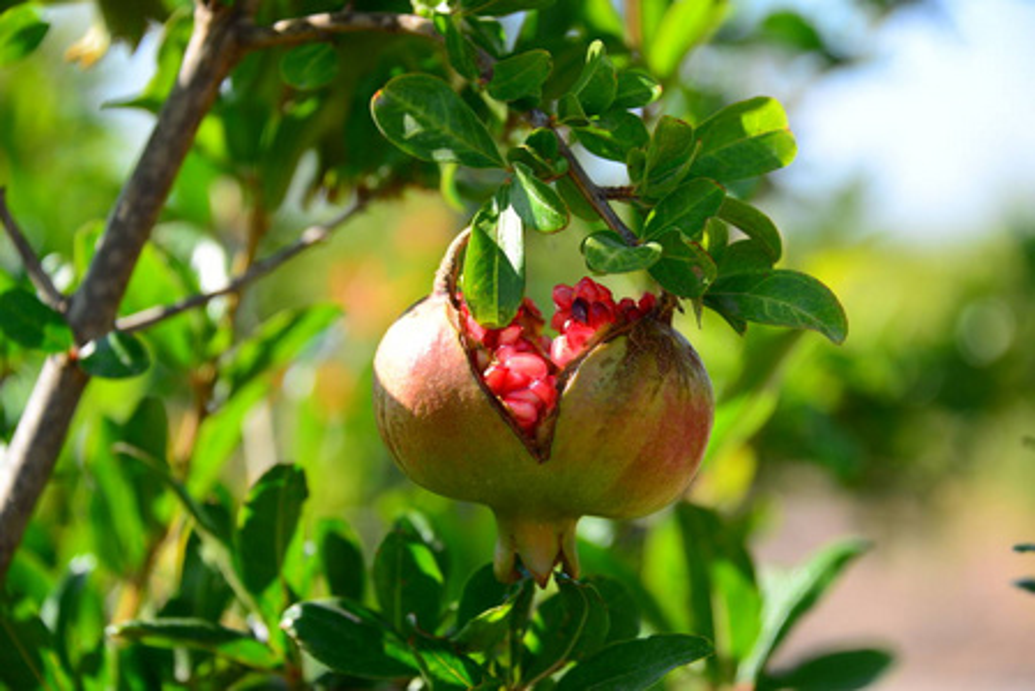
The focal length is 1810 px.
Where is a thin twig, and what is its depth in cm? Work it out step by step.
Location: (240, 279)
Edge pixels: (125, 332), (365, 206)
Size in pixels = √((365 − 125)² + (332 − 206)²) = 271 px
True size ≈ 8.1 cm
Distance from the camera = focal length × true size / size in pixels = 1810 × 8.1 / 271 = 54.1 cm
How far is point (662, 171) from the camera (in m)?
0.445
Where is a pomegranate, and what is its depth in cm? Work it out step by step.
Location: (545, 413)
Edge pixels: (374, 385), (706, 436)
Size in pixels = √((706 − 374)² + (436 − 385)²) = 336 px
True size ≈ 7.9 cm
Distance from the camera = focal length × true size / size in pixels = 1810 × 7.9 / 336 = 42.6 cm
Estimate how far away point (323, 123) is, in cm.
62.5
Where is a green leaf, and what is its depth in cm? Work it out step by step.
Location: (199, 639)
Edge pixels: (109, 627), (277, 657)
Size in pixels = √((277 − 109)² + (657 − 627)²) = 171 px
True size ≈ 4.9 cm
Distance from the camera = focal length × true size / size in pixels = 1810 × 4.9 / 171 = 51.9 cm
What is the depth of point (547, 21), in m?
0.608
